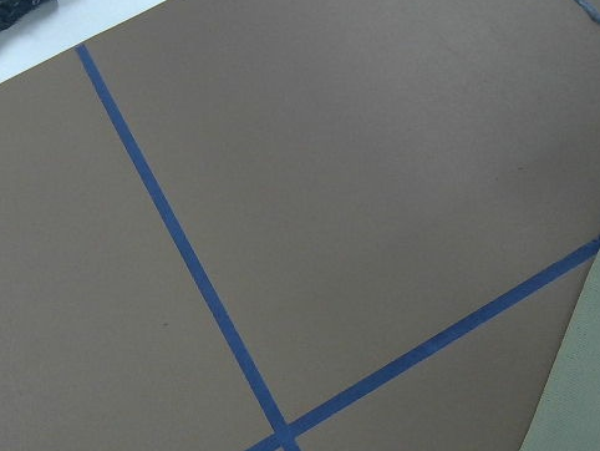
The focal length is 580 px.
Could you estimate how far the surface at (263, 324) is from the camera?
42.6 cm.
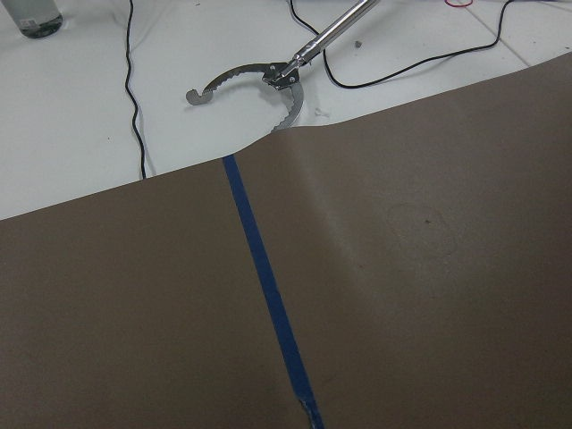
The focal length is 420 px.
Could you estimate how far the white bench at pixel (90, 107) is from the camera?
56.0 cm.
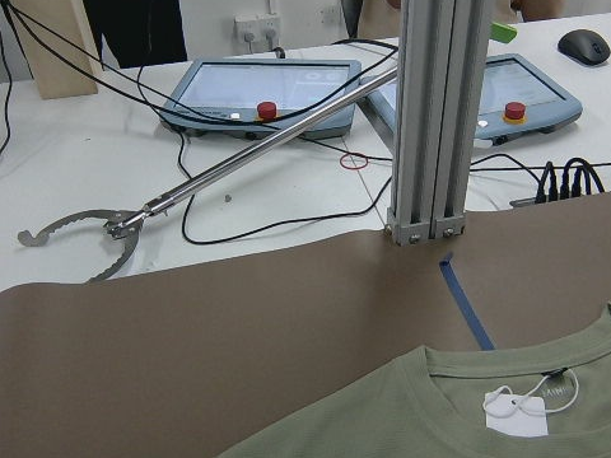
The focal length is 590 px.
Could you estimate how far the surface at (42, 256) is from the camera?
71.9 cm.
